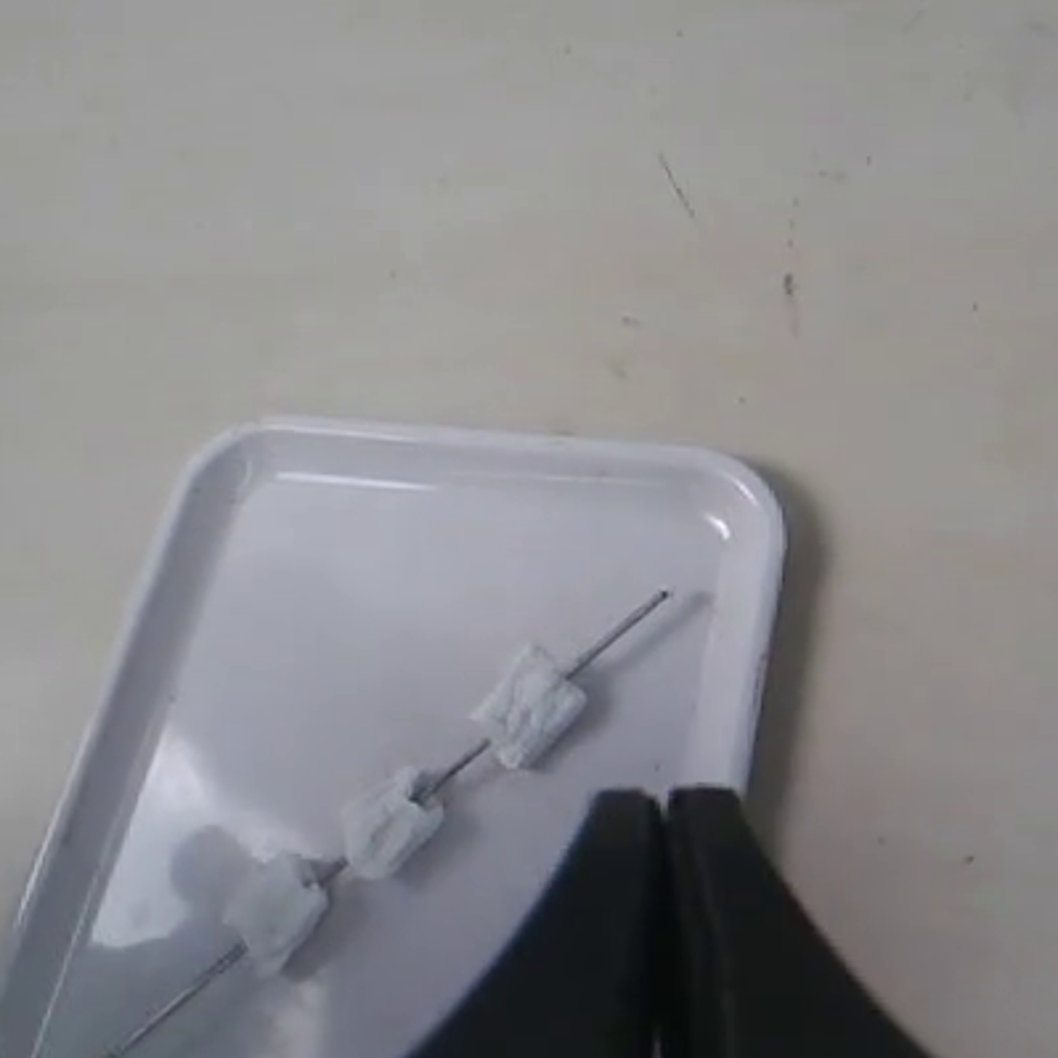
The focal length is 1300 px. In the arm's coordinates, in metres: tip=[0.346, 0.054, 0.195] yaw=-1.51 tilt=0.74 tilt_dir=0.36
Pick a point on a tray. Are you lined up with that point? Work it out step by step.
Tray: at (348, 576)
Going straight down, the gripper lands at: (883, 964)
Offset right in the picture ≈ -0.157 m
Offset up in the picture ≈ 0.112 m
Picture right, in the arm's axes = (cos(yaw), sin(yaw)) = (cos(-1.51), sin(-1.51)) = (0.061, -0.998)
Picture up, in the arm's axes = (-sin(yaw), cos(yaw)) = (0.998, 0.061)
Move = offset right * picture right + offset up * picture up = -0.157 * (0.061, -0.998) + 0.112 * (0.998, 0.061) = (0.102, 0.164) m
Goal = tip + move = (0.346, 0.054) + (0.102, 0.164) = (0.448, 0.218) m
Distance to move = sqrt(0.102^2 + 0.164^2) = 0.193 m
Lined up (within 0.02 m)? 0.193 >= 0.02, so no
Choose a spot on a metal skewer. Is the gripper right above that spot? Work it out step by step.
Metal skewer: at (632, 619)
Going straight down, the gripper lands at: (883, 964)
Offset right in the picture ≈ -0.066 m
Offset up in the picture ≈ 0.092 m
Picture right, in the arm's axes = (cos(yaw), sin(yaw)) = (cos(-1.51), sin(-1.51)) = (0.061, -0.998)
Picture up, in the arm's axes = (-sin(yaw), cos(yaw)) = (0.998, 0.061)
Move = offset right * picture right + offset up * picture up = -0.066 * (0.061, -0.998) + 0.092 * (0.998, 0.061) = (0.088, 0.071) m
Goal = tip + move = (0.346, 0.054) + (0.088, 0.071) = (0.434, 0.125) m
Distance to move = sqrt(0.088^2 + 0.071^2) = 0.113 m
Lined up (within 0.02 m)? 0.113 >= 0.02, so no
